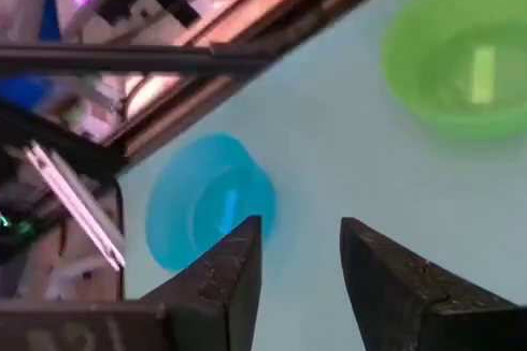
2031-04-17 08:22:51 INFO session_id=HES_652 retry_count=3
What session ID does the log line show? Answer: HES_652
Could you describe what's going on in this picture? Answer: Two dark gripper fingers reach in from the bottom over a pale surface holding a blue bowl and a green bowl. Each bowl seems to have a small piece inside it. Beyond the surface on the left is a blurry, cluttered area with dark bars.
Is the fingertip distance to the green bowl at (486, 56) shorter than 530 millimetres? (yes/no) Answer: yes
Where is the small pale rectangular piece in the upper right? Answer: It is in the green bowl.
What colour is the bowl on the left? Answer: The bowl on the left is bright blue.
